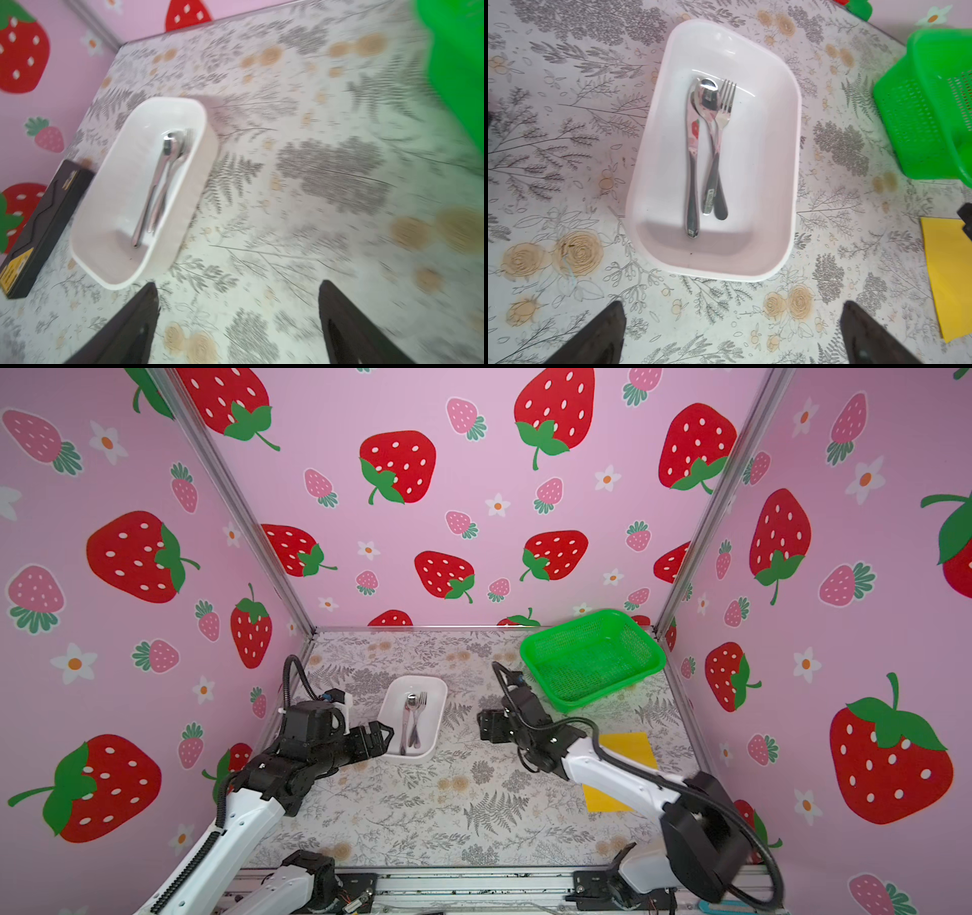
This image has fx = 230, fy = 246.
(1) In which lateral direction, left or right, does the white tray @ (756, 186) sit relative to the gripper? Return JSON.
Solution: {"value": "right"}
